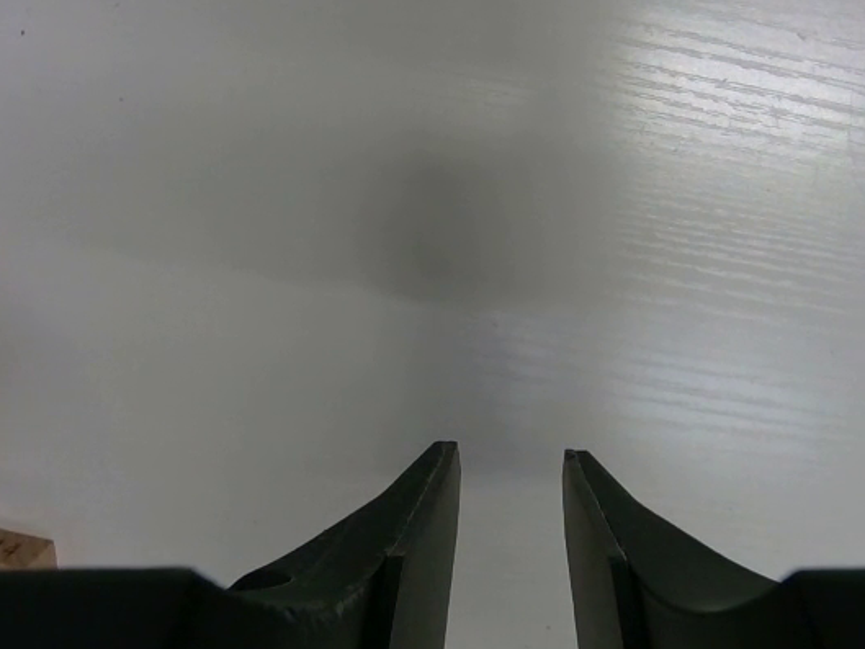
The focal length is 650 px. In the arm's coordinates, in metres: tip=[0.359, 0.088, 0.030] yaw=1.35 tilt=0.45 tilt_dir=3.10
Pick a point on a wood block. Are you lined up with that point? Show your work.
Wood block: at (5, 550)
Spot straight below the gripper: (519, 381)
Gap right in the image ≈ -0.183 m
Gap up in the image ≈ -0.070 m
Image right, in the arm's axes = (cos(yaw), sin(yaw)) = (cos(1.35), sin(1.35)) = (0.219, 0.976)
Image up, in the arm's axes = (-sin(yaw), cos(yaw)) = (-0.976, 0.219)
Move = gap right * image right + gap up * image up = -0.183 * (0.219, 0.976) + (-0.070) * (-0.976, 0.219) = (0.028, -0.194) m
New position = tip + move = (0.359, 0.088) + (0.028, -0.194) = (0.387, -0.106) m
Length of the move = sqrt(0.028^2 + (-0.194)^2) = 0.196 m
Lined up (within 0.02 m)? 0.196 >= 0.02, so no
